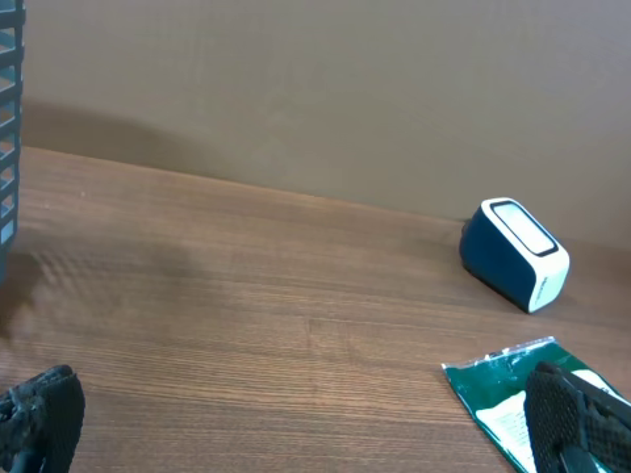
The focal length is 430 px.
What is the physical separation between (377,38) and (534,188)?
348mm

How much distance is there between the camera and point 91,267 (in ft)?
1.235

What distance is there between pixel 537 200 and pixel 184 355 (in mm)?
607

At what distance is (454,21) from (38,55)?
0.514 meters

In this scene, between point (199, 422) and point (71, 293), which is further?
point (71, 293)

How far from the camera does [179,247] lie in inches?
17.22

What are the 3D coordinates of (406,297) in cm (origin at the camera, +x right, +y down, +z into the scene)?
(9.7, 6.5, 45.9)

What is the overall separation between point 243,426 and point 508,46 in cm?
55.6

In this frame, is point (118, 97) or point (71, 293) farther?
point (118, 97)

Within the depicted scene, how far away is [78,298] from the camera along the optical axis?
339 millimetres

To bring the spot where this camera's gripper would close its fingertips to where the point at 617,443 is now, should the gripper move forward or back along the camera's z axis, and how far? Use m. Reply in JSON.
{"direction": "back", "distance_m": 0.026}

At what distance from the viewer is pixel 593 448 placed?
0.072m

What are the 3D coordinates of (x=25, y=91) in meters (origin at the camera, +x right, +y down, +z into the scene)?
(-0.365, -0.183, 0.522)

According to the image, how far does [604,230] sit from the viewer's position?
73.8cm

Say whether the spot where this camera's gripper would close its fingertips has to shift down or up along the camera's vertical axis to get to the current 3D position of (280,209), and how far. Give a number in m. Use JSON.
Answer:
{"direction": "up", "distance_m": 0.070}

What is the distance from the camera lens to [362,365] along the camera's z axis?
1.159 feet

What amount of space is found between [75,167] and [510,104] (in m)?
0.592

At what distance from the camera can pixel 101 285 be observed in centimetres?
36.0

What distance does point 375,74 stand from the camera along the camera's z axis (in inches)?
22.14

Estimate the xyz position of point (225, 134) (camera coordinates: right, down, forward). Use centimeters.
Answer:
(-12.4, -14.0, 58.3)

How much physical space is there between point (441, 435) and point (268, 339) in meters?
0.149

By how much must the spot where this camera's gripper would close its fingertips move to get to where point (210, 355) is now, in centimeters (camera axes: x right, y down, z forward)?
(-7.6, 5.7, 22.7)

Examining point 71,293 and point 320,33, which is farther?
point 320,33

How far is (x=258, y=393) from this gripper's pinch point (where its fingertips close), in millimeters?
225

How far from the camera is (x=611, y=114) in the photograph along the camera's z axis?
62.7cm

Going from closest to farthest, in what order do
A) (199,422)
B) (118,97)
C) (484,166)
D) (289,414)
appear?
1. (199,422)
2. (289,414)
3. (118,97)
4. (484,166)

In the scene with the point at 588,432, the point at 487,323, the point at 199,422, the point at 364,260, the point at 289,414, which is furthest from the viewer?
the point at 364,260
